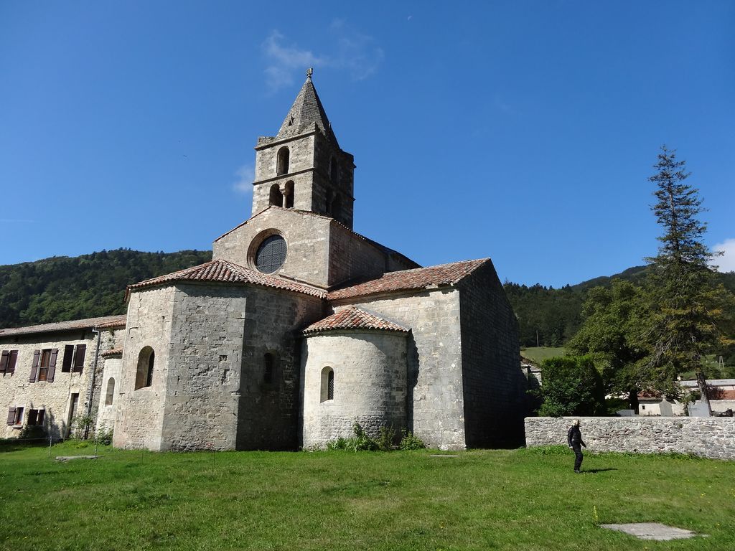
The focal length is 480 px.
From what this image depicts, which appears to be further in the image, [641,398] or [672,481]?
[641,398]

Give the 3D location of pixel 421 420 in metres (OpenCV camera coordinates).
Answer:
(1.90, 5.07, 16.83)

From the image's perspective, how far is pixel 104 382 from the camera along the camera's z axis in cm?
2172

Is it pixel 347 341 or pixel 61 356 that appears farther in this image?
pixel 61 356

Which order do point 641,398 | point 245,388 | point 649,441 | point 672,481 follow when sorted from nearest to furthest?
point 672,481 → point 649,441 → point 245,388 → point 641,398

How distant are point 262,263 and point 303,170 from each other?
18.0ft

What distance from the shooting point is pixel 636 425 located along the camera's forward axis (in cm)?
1412

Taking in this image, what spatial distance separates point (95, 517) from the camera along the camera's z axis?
729 centimetres

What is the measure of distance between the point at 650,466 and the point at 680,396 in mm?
13889

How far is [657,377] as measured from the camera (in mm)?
22047

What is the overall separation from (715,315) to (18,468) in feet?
84.5

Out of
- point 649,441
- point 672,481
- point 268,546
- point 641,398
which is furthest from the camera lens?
point 641,398

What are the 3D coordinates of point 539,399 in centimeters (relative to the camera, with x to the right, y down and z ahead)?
(832, 599, 2323)

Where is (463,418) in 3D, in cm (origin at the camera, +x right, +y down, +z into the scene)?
(325, 485, 1628)

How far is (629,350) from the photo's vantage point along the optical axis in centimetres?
3072

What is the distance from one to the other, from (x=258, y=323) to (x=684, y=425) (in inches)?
531

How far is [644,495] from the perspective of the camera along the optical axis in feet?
29.0

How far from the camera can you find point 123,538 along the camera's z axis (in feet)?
20.8

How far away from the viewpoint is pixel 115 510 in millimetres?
7762

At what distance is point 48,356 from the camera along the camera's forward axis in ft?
87.4

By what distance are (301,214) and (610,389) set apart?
2227 centimetres

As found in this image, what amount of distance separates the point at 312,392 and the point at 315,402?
0.35 metres

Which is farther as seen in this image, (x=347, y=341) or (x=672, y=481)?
(x=347, y=341)
